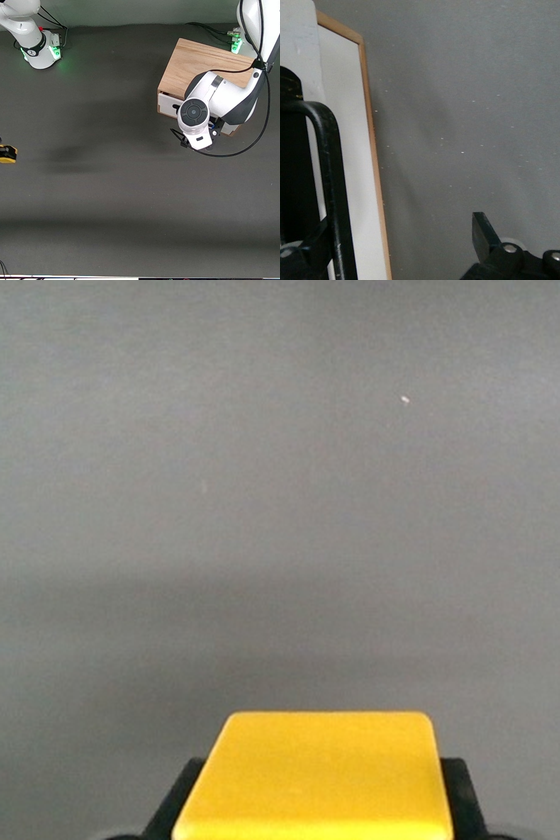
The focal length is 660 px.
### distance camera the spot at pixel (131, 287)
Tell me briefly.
It's about 38.3 cm away.

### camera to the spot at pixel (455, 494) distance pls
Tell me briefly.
Roughly 37.2 cm from the viewpoint.

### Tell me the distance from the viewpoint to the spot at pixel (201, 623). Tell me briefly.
I'd estimate 41.3 cm.

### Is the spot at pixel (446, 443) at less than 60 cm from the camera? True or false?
True.

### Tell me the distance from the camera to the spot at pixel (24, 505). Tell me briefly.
It's about 41.9 cm away.

